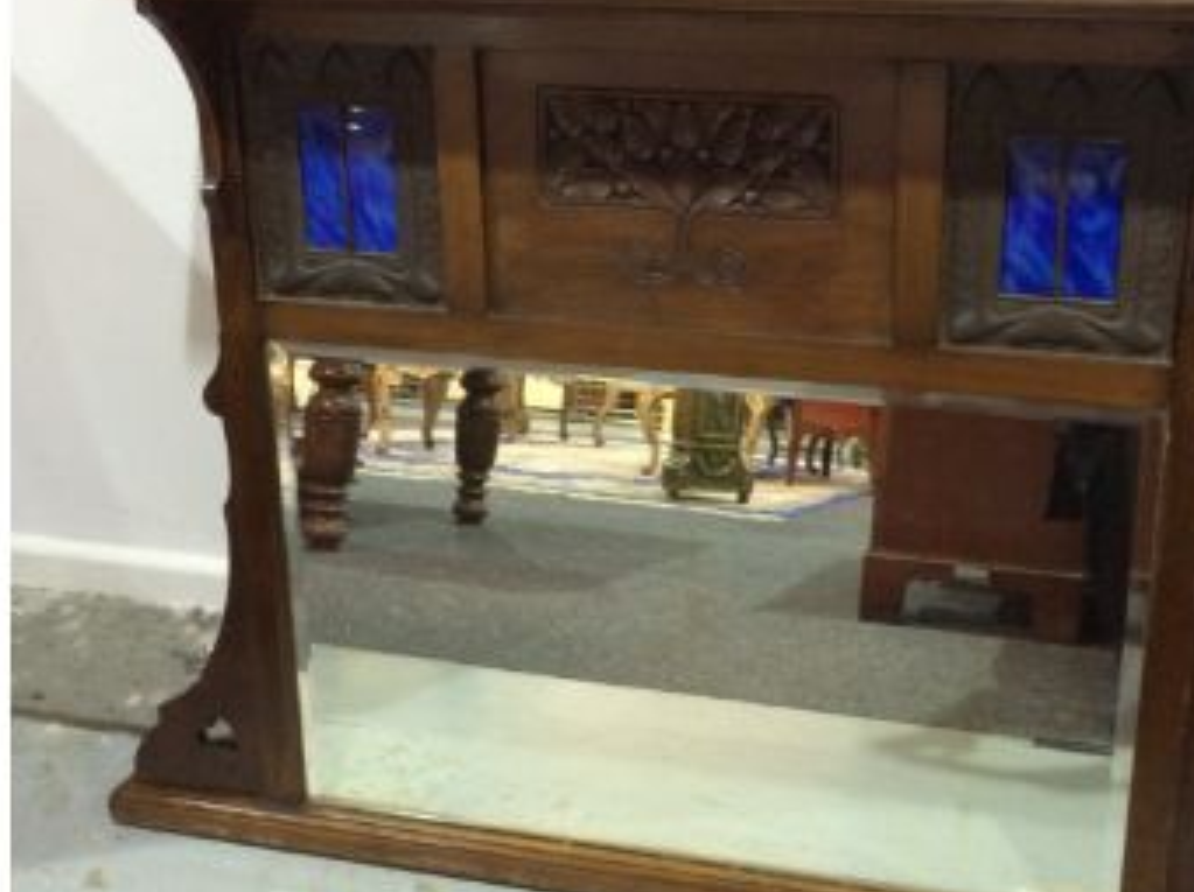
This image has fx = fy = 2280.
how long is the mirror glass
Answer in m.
0.91

